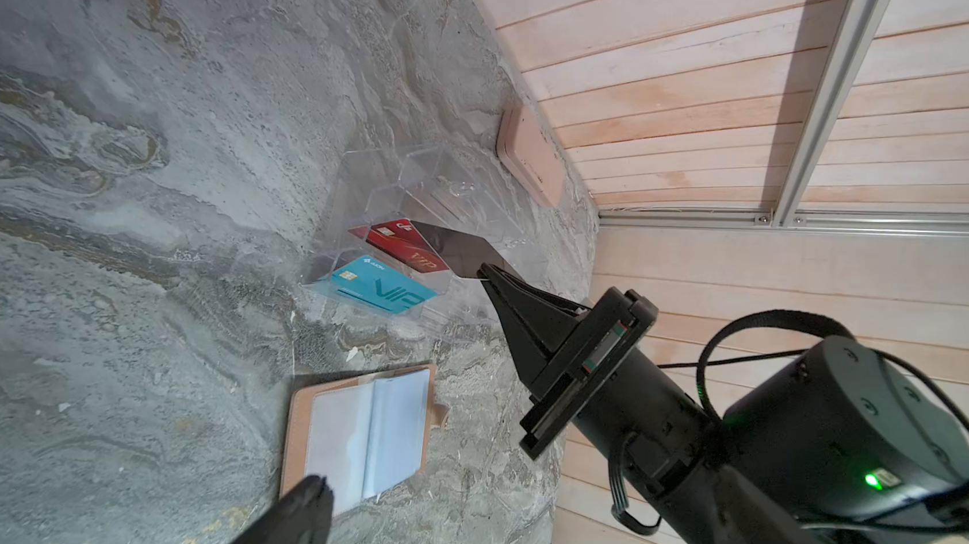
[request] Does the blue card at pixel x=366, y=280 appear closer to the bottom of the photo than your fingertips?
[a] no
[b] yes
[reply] [a]
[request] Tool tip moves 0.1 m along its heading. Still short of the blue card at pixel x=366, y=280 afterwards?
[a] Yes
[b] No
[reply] [a]
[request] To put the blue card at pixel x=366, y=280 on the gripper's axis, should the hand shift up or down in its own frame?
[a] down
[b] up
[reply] [a]
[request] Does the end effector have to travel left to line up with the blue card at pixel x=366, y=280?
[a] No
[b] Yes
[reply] [b]
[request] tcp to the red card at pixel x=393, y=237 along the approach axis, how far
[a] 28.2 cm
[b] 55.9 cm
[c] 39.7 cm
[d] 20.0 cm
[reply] [d]
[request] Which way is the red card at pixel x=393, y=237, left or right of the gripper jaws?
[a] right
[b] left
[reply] [b]
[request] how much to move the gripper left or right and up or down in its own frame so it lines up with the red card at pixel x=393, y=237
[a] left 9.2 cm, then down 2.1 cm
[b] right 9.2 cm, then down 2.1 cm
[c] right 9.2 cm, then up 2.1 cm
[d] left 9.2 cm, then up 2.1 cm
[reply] [a]
